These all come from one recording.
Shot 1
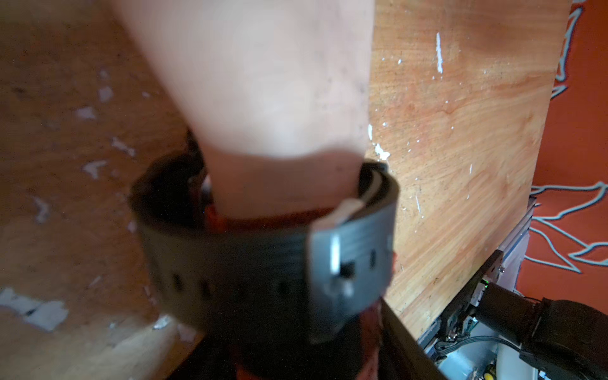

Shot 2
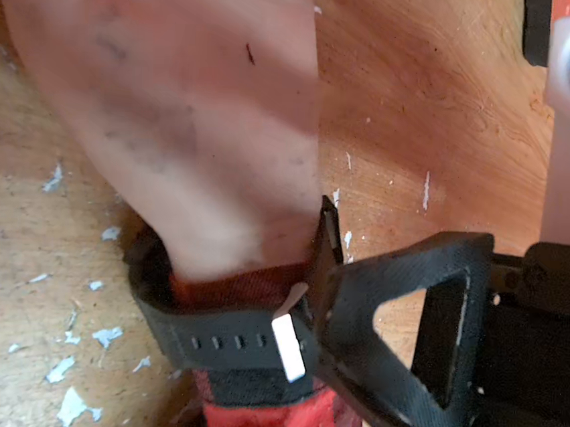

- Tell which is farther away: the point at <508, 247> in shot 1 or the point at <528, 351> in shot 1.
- The point at <508, 247> in shot 1
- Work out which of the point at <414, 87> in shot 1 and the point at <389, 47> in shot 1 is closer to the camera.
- The point at <389, 47> in shot 1
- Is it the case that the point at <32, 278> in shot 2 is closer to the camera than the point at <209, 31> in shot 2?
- No
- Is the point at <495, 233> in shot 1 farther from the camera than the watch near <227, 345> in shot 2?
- Yes
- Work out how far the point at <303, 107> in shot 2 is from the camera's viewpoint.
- Approximately 0.152 meters
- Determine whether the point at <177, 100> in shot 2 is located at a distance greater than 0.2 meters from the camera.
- No
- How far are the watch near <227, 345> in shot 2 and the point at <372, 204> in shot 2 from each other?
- Approximately 0.157 meters
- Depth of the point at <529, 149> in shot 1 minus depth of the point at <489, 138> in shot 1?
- Approximately 0.111 meters
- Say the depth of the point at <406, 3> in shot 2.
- Approximately 0.262 meters
